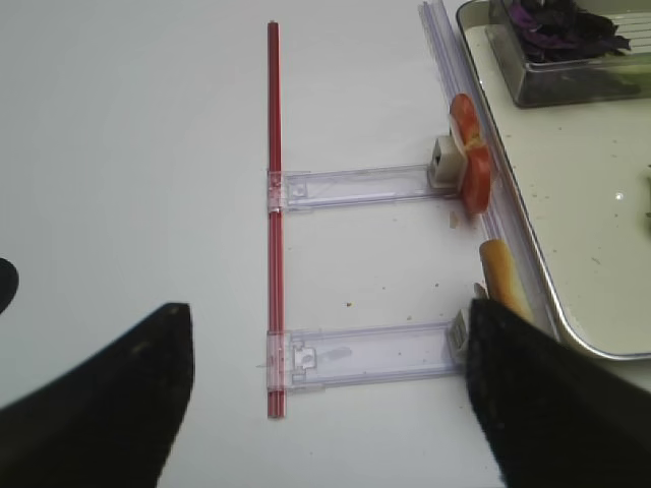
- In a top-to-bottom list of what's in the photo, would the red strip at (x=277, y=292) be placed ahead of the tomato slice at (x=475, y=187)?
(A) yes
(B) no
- (B) no
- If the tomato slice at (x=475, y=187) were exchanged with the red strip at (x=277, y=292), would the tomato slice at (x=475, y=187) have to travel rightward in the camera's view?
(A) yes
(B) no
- (B) no
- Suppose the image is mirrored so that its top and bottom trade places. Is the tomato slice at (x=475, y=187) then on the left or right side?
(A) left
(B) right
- (B) right
